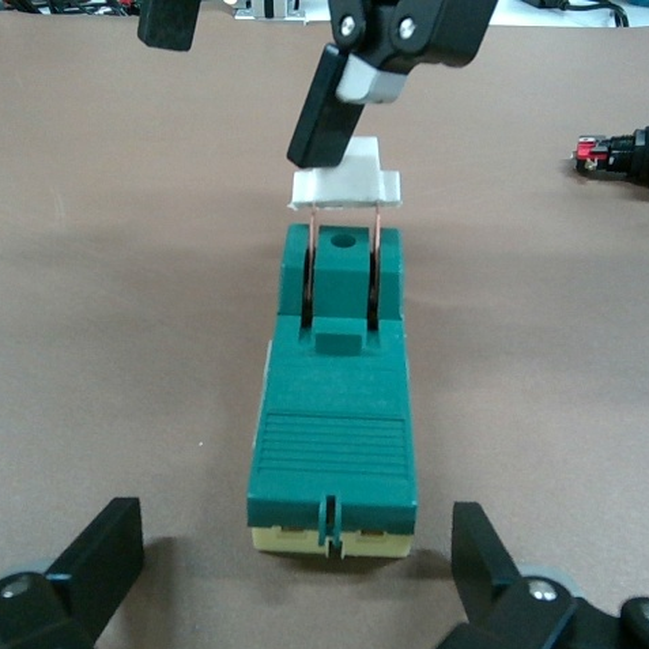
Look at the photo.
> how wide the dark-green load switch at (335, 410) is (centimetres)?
4.2cm
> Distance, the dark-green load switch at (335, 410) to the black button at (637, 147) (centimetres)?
28.9cm
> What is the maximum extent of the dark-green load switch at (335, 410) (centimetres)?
10.7cm
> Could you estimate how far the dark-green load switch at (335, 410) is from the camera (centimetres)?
14.6cm
